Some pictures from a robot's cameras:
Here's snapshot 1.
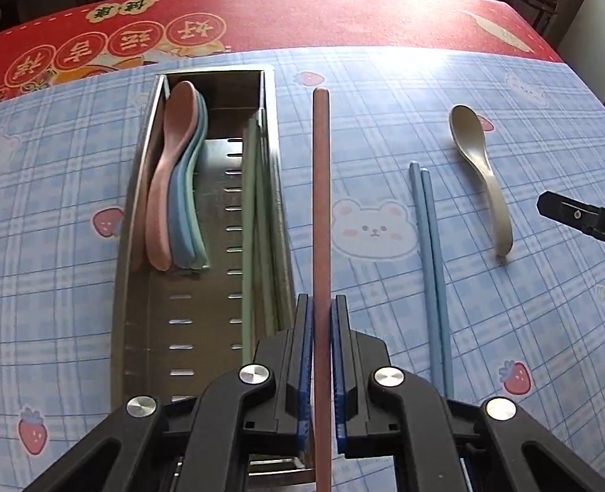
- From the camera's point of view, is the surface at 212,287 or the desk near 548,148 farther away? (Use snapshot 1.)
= desk near 548,148
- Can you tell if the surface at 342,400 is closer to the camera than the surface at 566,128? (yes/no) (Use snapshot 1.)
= Yes
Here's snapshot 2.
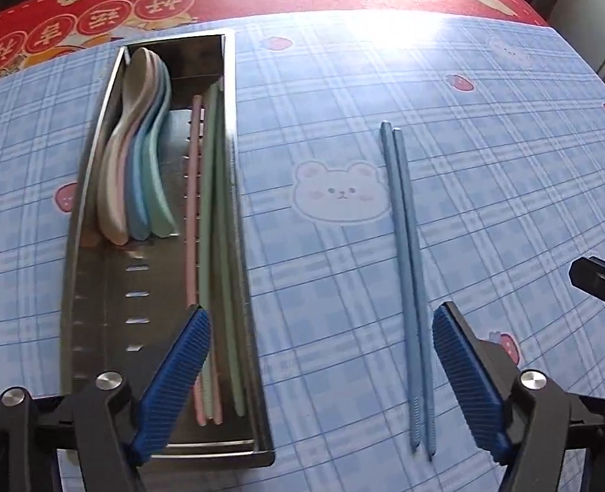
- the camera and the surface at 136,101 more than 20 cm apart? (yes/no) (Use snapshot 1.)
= Yes
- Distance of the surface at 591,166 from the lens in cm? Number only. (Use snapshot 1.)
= 32.8
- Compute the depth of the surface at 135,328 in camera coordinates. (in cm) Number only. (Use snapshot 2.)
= 18.9
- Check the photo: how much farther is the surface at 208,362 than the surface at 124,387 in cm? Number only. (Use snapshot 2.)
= 11.3
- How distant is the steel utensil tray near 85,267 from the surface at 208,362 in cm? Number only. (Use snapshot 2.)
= 8.3
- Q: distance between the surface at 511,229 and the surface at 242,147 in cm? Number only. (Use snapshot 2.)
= 20.7
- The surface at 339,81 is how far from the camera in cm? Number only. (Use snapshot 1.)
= 33.2
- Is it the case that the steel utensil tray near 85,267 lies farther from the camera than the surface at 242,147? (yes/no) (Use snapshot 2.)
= No
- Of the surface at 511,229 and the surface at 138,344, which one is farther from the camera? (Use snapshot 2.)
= surface at 511,229
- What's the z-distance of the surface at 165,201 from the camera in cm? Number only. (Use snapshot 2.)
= 20.7
